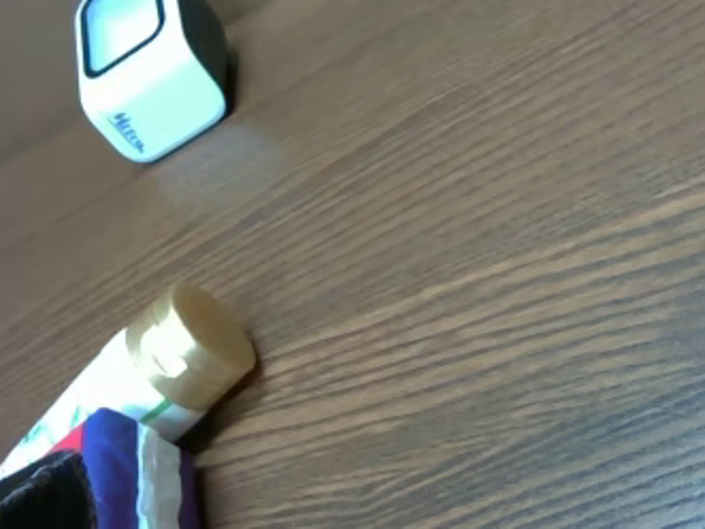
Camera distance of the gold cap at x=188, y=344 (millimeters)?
266 mm.
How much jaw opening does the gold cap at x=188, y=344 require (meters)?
0.045 m.
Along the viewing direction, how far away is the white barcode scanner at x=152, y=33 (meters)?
0.458 m.
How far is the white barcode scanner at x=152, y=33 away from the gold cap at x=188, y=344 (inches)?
10.8 in.
